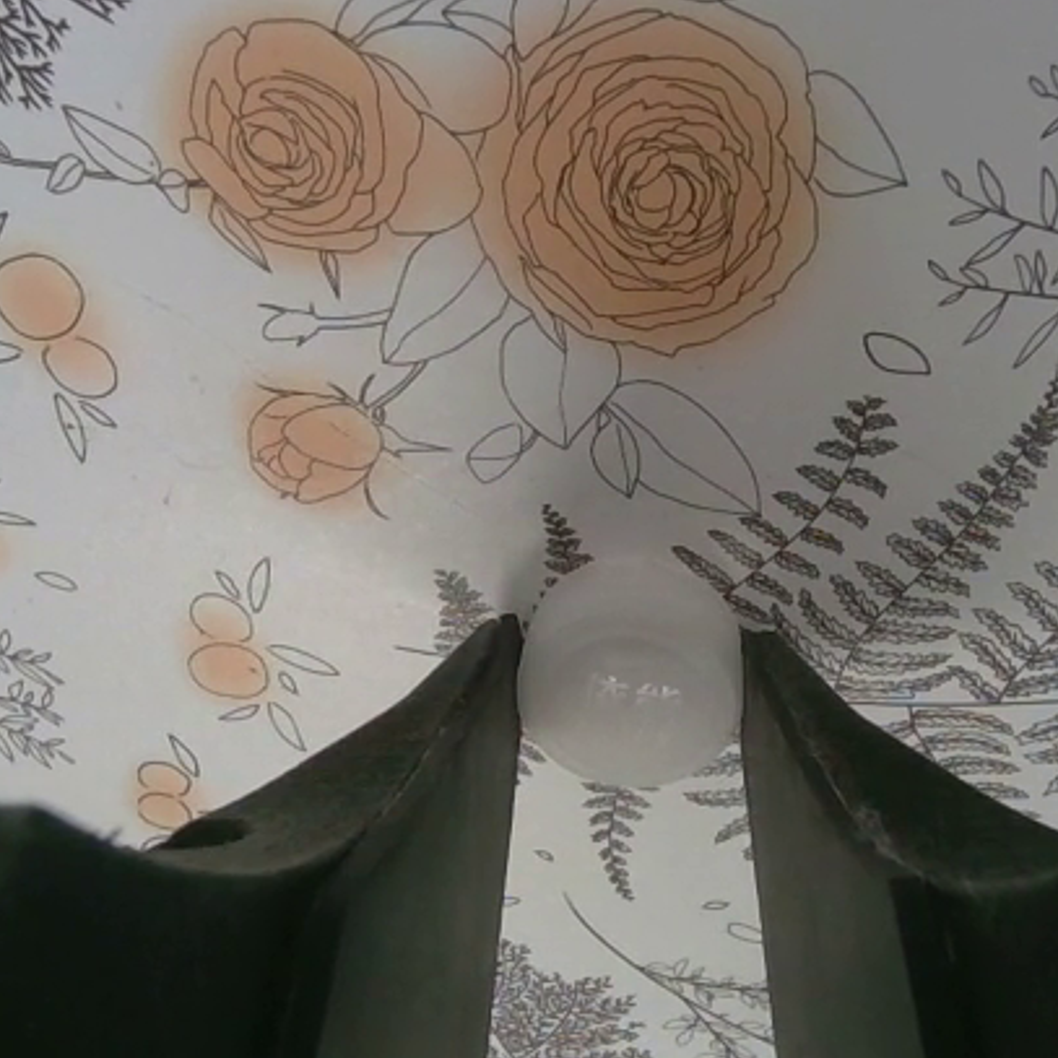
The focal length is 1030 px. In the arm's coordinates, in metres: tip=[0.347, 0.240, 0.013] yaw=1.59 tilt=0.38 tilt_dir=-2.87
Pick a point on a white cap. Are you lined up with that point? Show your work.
White cap: at (632, 671)
Where the gripper would land: (630, 647)
Gap right in the image ≈ 0.002 m
Gap up in the image ≈ 0.006 m (measured in the arm's xy plane; from this camera angle, the point appears below the landing spot)
Image right, in the arm's axes = (cos(yaw), sin(yaw)) = (cos(1.59), sin(1.59)) = (-0.019, 1.000)
Image up, in the arm's axes = (-sin(yaw), cos(yaw)) = (-1.000, -0.019)
Move = gap right × image right + gap up × image up = 0.002 × (-0.019, 1.000) + 0.006 × (-1.000, -0.019) = (-0.006, 0.002) m
Goal = tip + move = (0.347, 0.240) + (-0.006, 0.002) = (0.341, 0.242) m
Length of the move = √((-0.006)² + 0.002²) = 0.006 m
Lined up (within 0.02 m)? 0.006 < 0.02, so yes
